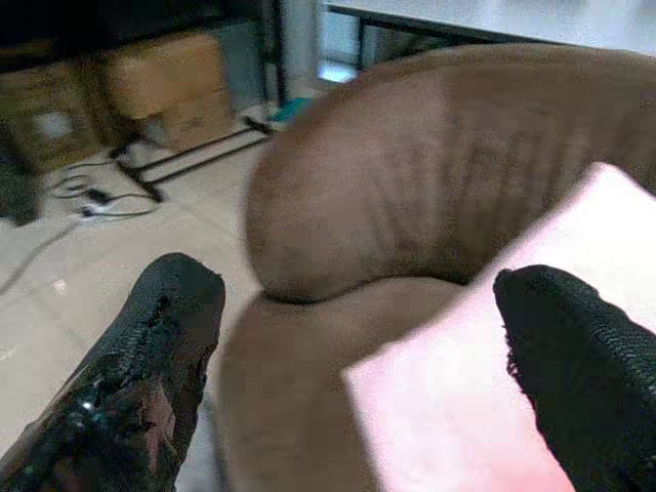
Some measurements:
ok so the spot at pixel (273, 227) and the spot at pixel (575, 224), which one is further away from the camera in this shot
The spot at pixel (273, 227).

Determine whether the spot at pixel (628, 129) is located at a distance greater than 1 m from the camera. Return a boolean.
False

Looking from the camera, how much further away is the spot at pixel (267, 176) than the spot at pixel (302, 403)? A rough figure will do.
0.08 m.

